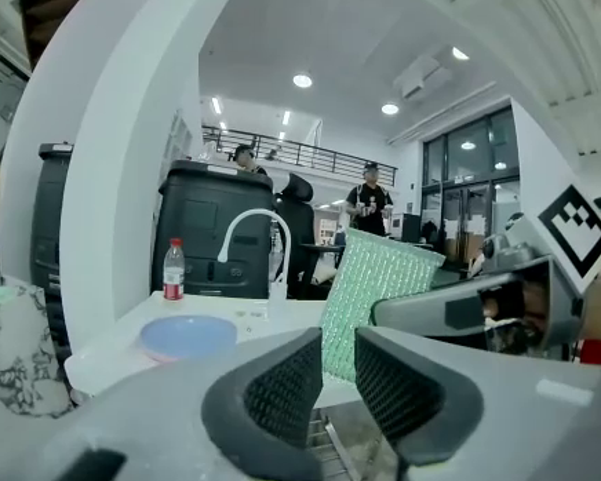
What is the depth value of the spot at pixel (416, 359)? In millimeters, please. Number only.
65
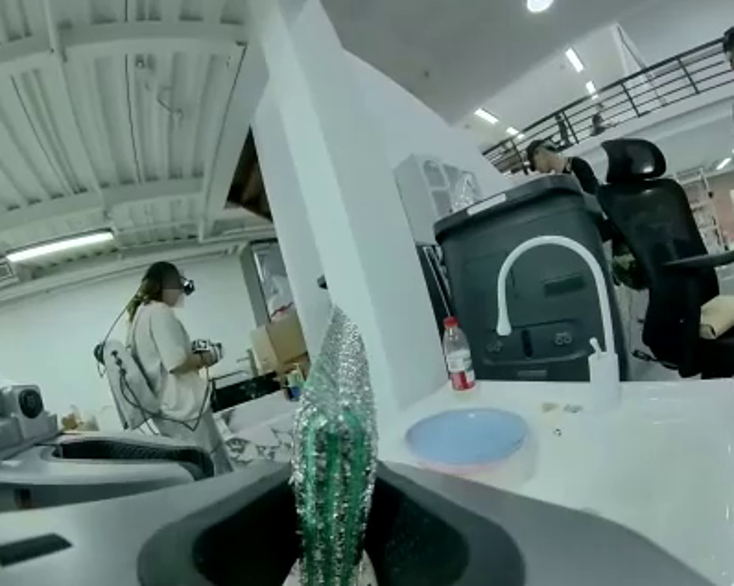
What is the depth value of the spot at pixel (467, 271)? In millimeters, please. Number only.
993
